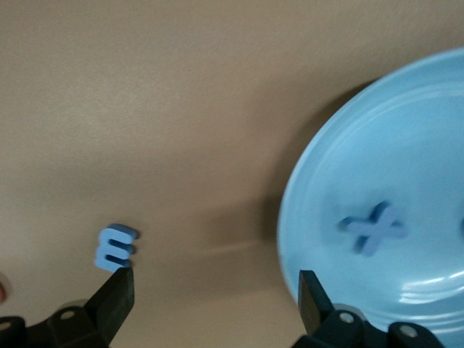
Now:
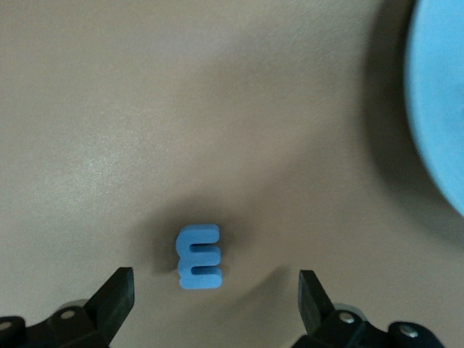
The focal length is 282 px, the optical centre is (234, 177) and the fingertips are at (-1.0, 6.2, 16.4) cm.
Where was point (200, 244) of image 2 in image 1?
[117, 241]
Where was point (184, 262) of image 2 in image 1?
[101, 249]
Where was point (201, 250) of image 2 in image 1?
[116, 245]
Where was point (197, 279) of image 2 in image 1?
[107, 264]
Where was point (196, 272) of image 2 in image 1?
[108, 258]
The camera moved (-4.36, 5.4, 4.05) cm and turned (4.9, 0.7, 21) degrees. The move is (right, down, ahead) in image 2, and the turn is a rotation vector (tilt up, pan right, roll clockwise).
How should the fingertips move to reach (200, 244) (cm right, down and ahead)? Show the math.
Same point in image 1: (117, 241)
Lens distortion: small
Without the rotation = (117, 241) rotated by (-4.9, -0.7, -21) degrees = (146, 307)
Parallax in y = 307 - 244 = 63 px
Pixels from centre = 307 - 177 = 130 px
Depth = (focal length * move down - pixels from centre * move ahead) / parallax = (282 * 5.4 - 130 * 4.05) / 63 = (1522.8 - 526.5) / 63 = 996.3 / 63 = 15.8 cm
Right of the camera = (x - centre x) * depth / focal length = (200 - 234) * 15.8 / 282 = -1.9 cm
Down from the camera = (y - centre y) * depth / focal length = (244 - 177) * 15.8 / 282 = 3.8 cm
From the fingertips = (right, down, depth) - fingertips = (-1.9, 3.8, 15.8) - (-1.0, 6.2, 16.4) = (-0.9, -2.4, -0.6) cm
Between the fingers? no
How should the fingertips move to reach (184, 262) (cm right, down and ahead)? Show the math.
Same point in image 1: (101, 249)
Lens distortion: small
Without the rotation = (101, 249) rotated by (-4.9, -0.7, -21) degrees = (133, 321)
Parallax in y = 321 - 262 = 59 px
Pixels from centre = 321 - 177 = 144 px
Depth = (focal length * move down - pixels from centre * move ahead) / parallax = (282 * 5.4 - 144 * 4.05) / 59 = (1522.8 - 583.2) / 59 = 939.6 / 59 = 15.9 cm
Right of the camera = (x - centre x) * depth / focal length = (184 - 234) * 15.9 / 282 = -2.8 cm
Down from the camera = (y - centre y) * depth / focal length = (262 - 177) * 15.9 / 282 = 4.8 cm
From the fingertips = (right, down, depth) - fingertips = (-2.8, 4.8, 15.9) - (-1.0, 6.2, 16.4) = (-1.8, -1.4, -0.5) cm
Between the fingers? maybe
